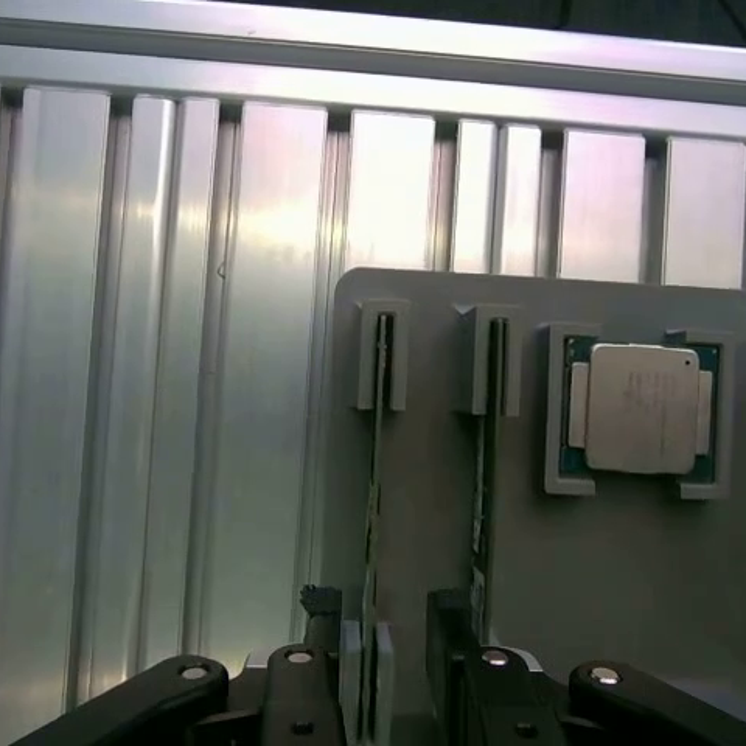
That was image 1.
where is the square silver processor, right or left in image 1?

right

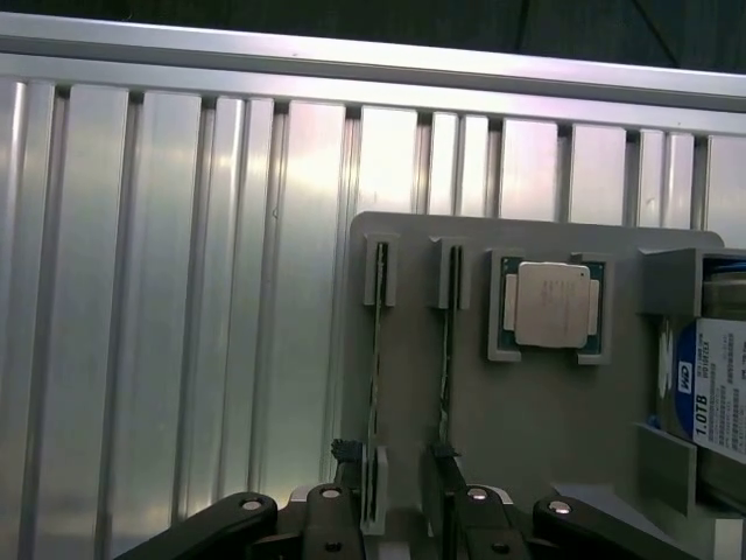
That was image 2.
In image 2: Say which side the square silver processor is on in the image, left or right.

right

